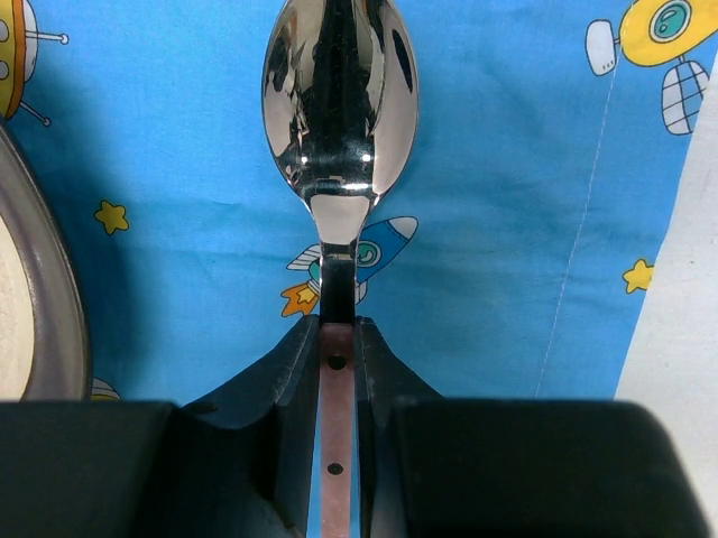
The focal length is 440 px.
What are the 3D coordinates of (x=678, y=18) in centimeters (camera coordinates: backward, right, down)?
(-12.8, 9.6, -7.6)

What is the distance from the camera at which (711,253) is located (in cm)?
15.2

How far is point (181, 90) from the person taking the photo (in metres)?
0.14

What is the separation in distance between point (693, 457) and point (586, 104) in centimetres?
15.3

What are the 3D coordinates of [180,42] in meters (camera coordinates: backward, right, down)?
(-0.133, -0.053, -0.072)

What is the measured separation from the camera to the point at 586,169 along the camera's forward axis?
0.14 m

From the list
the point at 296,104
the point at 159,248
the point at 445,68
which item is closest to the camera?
the point at 296,104

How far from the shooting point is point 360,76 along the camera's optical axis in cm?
10.4

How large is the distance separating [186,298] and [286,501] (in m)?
0.10

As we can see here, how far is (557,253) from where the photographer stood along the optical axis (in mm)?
152

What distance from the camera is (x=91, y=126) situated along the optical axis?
0.463ft

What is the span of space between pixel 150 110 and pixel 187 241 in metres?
0.04

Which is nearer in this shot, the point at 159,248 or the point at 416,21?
the point at 416,21

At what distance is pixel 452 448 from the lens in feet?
0.10

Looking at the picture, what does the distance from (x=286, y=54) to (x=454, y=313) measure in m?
0.10

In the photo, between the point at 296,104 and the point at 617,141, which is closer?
the point at 296,104

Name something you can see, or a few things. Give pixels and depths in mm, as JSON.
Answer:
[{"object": "steel spoon", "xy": [339, 108], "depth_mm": 107}, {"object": "plate", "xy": [34, 325], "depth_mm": 149}]

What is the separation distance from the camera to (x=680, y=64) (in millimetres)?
132
